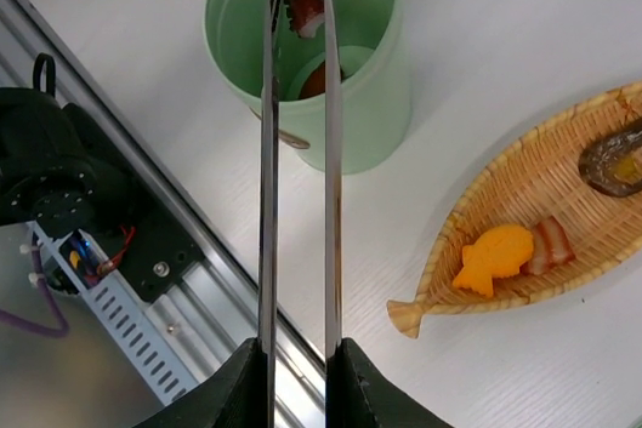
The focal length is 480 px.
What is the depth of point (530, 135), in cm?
32.6
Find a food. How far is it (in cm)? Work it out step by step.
Position in the image: (498, 256)
Edge pixels: (460, 287), (525, 228)
Apparent size = √((525 - 460)² + (287 - 228)²) = 88 px
Real size ≈ 6.1 cm
Depth = focal length · real size / apparent size = 480 · 6.1 / 88 = 33.3 cm
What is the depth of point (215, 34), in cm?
26.4
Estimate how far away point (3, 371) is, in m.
0.471
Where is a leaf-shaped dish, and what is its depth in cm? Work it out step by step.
Position in the image: (533, 183)
Edge pixels: (515, 143), (594, 278)
Apparent size = √((594 - 515)² + (278 - 143)²) = 156 px
Real size ≈ 10.6 cm
Depth = focal length · real size / apparent size = 480 · 10.6 / 156 = 32.6 cm
